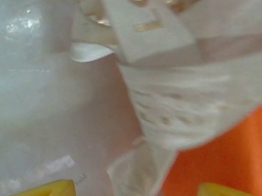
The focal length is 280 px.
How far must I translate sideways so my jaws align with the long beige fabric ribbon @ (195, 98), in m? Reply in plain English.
For the fingers to line up with the long beige fabric ribbon @ (195, 98), the hand should shift 0.015 m to the right.

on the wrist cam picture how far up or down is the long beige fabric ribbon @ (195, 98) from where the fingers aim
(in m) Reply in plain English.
In the end effector's frame, the long beige fabric ribbon @ (195, 98)'s up/down displacement from the approach line is 0.039 m up.

